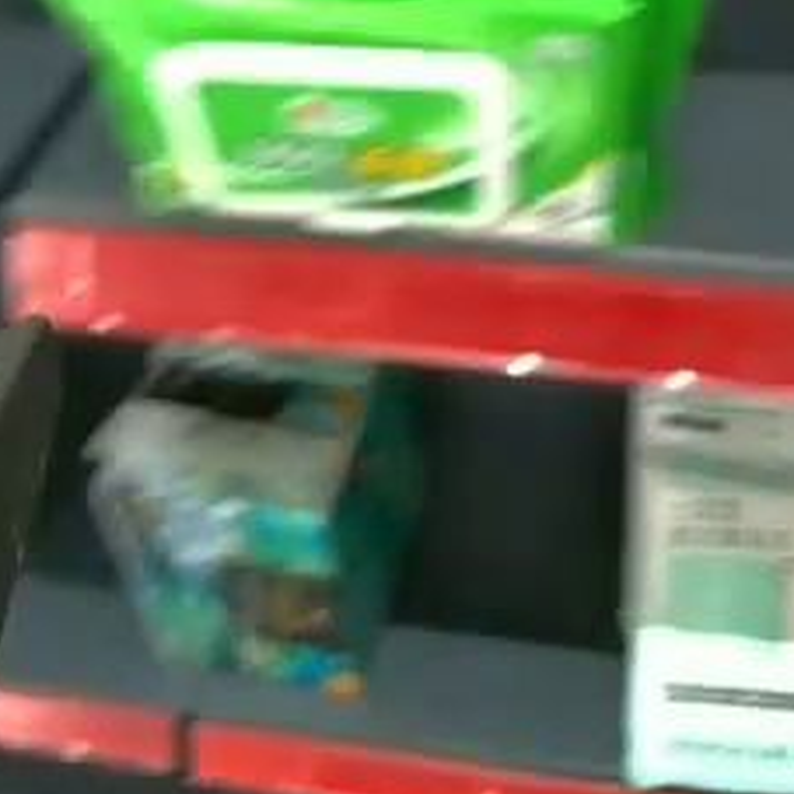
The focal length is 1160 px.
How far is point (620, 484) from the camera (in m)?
0.838
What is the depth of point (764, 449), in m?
0.718
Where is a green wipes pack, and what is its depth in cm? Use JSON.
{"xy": [369, 68], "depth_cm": 35.8}
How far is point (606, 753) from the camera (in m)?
0.687
